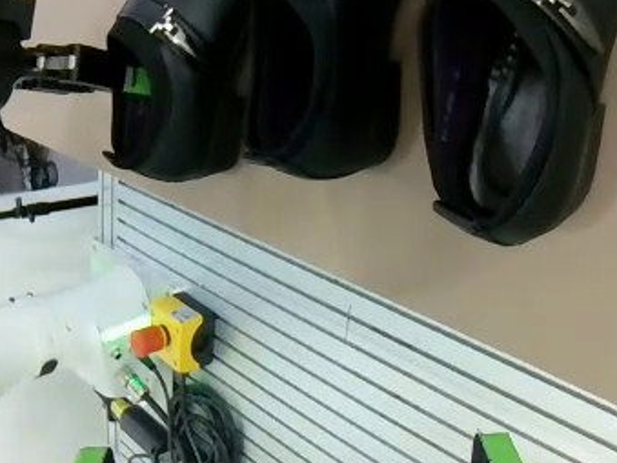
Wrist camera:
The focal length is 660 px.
**distance camera the spot at pixel (181,460)
Give it in meters.**
About 0.936 m.

**The spot at pixel (461,447) and the spot at pixel (168,434): which is further from the camera?**
The spot at pixel (168,434).

**Which is closest to the camera between the spot at pixel (119,256) and the spot at pixel (204,192)?**
The spot at pixel (204,192).

**how far away is the spot at pixel (517,427) from the camera in this shot
Give it in meters.**
About 0.557 m.

**Find the distance between the spot at pixel (37,17) and the camera. Give it in meters.**
About 0.780 m.

**Between the spot at pixel (181,460) and the spot at pixel (37,17), how far is it, in meters?**
About 0.662 m.

